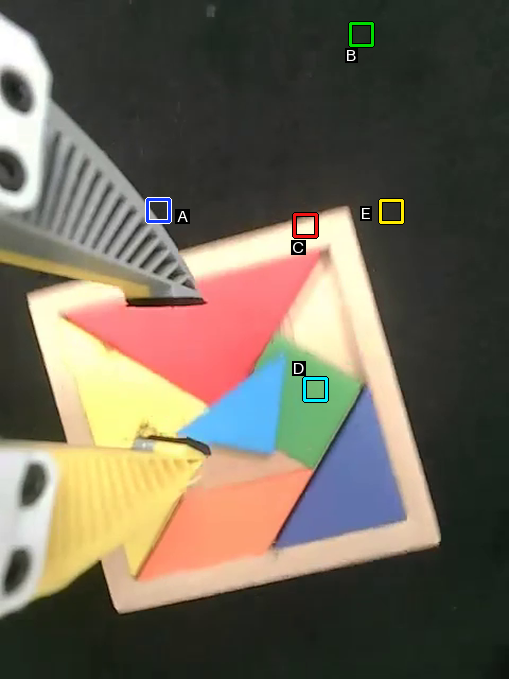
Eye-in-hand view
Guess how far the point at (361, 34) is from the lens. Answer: 17.2 cm.
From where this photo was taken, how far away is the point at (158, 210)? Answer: 17.9 cm.
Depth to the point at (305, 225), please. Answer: 17.0 cm.
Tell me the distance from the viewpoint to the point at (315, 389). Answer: 17.2 cm.
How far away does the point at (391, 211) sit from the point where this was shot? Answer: 17.3 cm.
